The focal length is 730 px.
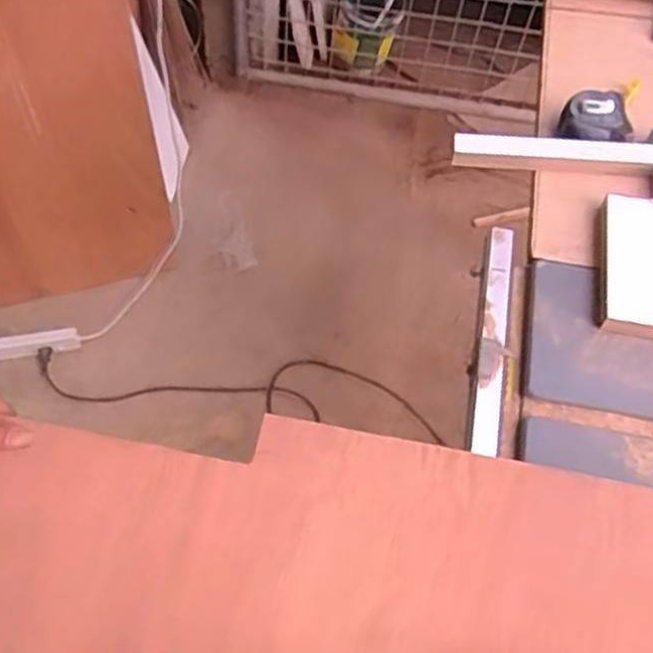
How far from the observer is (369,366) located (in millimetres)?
1568

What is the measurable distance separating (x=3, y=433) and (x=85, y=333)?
0.922 m

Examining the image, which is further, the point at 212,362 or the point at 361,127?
the point at 361,127

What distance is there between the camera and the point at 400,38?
175.2 cm

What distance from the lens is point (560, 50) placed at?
0.877 meters

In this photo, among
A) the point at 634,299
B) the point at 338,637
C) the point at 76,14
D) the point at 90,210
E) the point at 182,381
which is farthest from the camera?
the point at 182,381

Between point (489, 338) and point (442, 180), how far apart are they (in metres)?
1.267

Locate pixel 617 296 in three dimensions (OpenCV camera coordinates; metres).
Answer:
(0.265, -0.026, 0.695)

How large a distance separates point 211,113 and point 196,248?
42.4 centimetres

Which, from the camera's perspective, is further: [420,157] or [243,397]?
[420,157]

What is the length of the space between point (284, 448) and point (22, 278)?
0.995 m

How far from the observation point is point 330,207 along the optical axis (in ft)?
5.910

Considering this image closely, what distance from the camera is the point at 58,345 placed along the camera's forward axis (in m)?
1.433

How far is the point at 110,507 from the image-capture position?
0.558 meters

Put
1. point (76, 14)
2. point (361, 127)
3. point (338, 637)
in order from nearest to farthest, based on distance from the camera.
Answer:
point (338, 637), point (76, 14), point (361, 127)

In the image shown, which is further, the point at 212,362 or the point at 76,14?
the point at 212,362

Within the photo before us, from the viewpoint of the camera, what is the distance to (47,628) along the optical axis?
517mm

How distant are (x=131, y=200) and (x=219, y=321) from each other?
1.057 feet

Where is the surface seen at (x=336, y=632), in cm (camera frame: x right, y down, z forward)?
(0.6, 22.4, 52.5)

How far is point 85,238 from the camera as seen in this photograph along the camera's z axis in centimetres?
138.1

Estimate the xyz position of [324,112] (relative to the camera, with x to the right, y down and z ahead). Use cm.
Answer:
(-1.1, -55.5, 192.3)

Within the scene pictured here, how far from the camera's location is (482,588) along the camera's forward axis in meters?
0.554

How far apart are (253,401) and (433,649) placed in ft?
3.203
